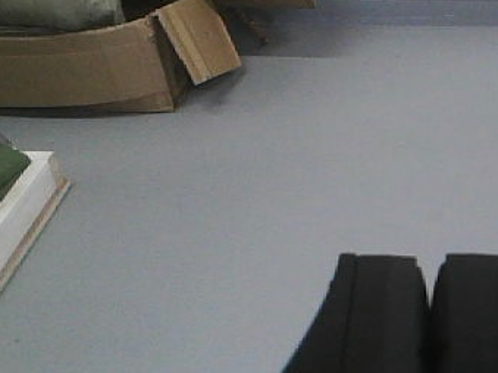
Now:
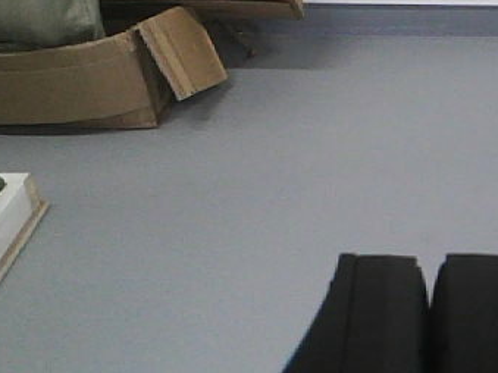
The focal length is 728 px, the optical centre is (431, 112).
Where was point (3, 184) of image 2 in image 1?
[29, 161]
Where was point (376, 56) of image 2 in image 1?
[386, 45]
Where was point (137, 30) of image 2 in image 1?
[155, 16]
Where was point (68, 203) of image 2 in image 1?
[89, 181]
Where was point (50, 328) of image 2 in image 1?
[75, 296]
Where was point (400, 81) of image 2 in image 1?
[409, 69]
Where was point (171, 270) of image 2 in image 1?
[189, 245]
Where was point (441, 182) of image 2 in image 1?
[449, 165]
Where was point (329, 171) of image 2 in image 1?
[341, 153]
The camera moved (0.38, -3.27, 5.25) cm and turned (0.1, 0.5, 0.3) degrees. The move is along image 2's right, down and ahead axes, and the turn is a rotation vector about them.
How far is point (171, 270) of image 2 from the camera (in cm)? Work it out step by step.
Match in image 1: (189, 245)
Lens distortion: small
Without the rotation = (189, 245) rotated by (-0.1, -0.5, -0.3) degrees = (183, 248)
Disparity in y = 248 - 270 = -22 px
Pixels from centre = 248 - 112 = 136 px
Depth = (focal length * move down - pixels from centre * move ahead) / disparity = (728 * (-3.27) - 136 * 5.25) / (-22) = (-2380.56 - 714) / (-22) = -3094.56 / (-22) = 140.7 cm
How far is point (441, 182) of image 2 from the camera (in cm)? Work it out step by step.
Match in image 1: (449, 165)
Lens distortion: small
Without the rotation = (449, 165) rotated by (-0.1, -0.5, -0.3) degrees = (443, 166)
Disparity in y = 166 - 182 = -16 px
Pixels from centre = 166 - 112 = 54 px
Depth = (focal length * move down - pixels from centre * move ahead) / disparity = (728 * (-3.27) - 54 * 5.25) / (-16) = (-2380.56 - 283.5) / (-16) = -2664.06 / (-16) = 166.5 cm
